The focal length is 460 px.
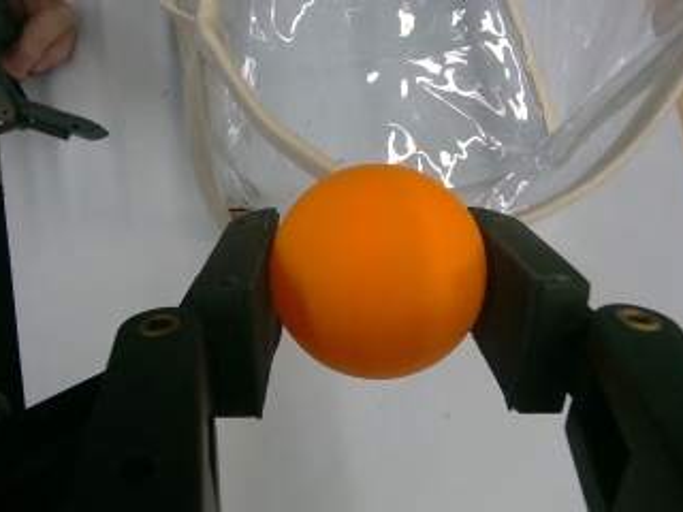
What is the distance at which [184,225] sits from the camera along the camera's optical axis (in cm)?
33.4

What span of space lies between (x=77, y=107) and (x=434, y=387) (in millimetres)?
332

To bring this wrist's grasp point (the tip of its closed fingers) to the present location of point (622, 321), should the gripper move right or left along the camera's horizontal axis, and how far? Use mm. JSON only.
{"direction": "right", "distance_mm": 36}

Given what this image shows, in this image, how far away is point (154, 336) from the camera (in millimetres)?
72

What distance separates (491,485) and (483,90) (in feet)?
0.899

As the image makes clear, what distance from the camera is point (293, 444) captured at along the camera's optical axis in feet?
1.031

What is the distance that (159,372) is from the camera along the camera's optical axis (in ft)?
0.210

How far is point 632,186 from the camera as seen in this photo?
1.063ft

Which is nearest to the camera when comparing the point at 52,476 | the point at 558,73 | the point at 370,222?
the point at 52,476

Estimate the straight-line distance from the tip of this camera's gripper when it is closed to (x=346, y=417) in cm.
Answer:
22.6

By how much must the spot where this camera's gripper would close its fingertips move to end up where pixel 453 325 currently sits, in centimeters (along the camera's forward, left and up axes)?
(-2.4, -1.3, -0.5)

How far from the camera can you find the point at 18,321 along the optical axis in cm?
33.1

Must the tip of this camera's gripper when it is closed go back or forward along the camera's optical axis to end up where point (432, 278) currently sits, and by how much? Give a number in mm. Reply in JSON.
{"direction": "back", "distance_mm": 27}

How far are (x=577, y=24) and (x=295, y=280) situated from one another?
34.9 cm

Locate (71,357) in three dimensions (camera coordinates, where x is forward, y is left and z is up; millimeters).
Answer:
(327, 193, -72)

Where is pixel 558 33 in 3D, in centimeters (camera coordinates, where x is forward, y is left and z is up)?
(33.5, -15.7, 16.2)

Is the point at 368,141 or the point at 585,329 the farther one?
the point at 368,141

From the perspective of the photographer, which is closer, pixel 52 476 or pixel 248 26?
pixel 52 476

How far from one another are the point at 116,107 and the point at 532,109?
1.006ft

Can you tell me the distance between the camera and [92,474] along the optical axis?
0.160 ft

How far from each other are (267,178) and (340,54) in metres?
0.108

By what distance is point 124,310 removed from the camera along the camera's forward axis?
0.329 m

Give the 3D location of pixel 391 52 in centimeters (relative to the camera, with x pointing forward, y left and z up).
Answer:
(34.3, -3.7, 15.1)

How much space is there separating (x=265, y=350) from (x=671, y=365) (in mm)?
65

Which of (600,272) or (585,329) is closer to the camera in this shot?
(585,329)

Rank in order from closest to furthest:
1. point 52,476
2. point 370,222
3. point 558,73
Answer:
point 52,476 → point 370,222 → point 558,73

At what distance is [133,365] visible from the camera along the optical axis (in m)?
0.065
